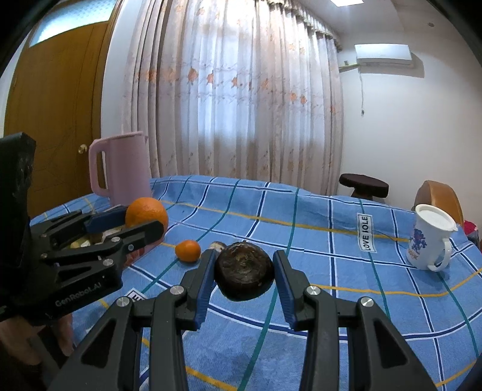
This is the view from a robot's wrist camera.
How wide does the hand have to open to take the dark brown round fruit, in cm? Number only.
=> 3.6
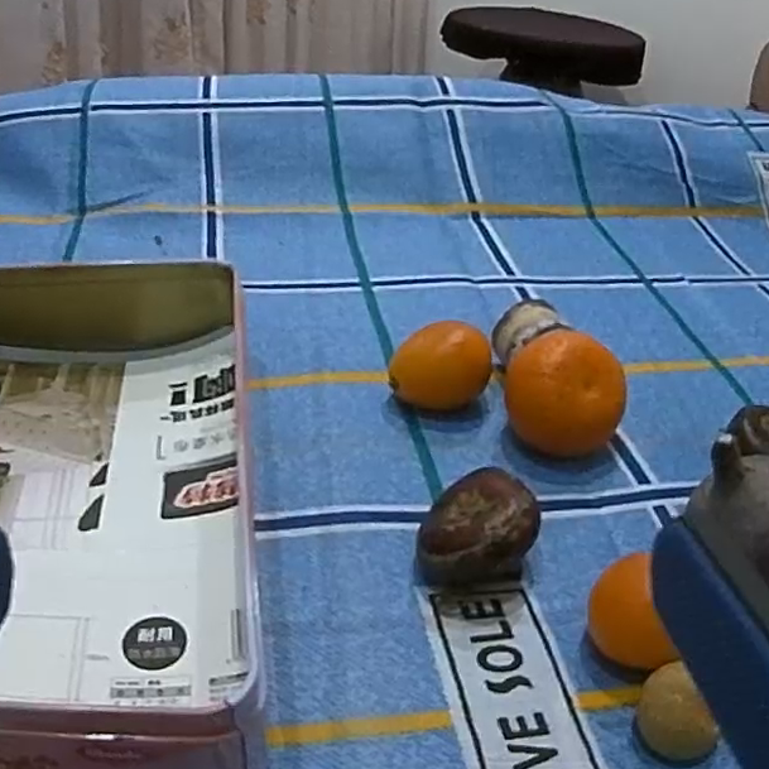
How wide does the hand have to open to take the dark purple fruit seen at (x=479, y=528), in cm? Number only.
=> 3.7
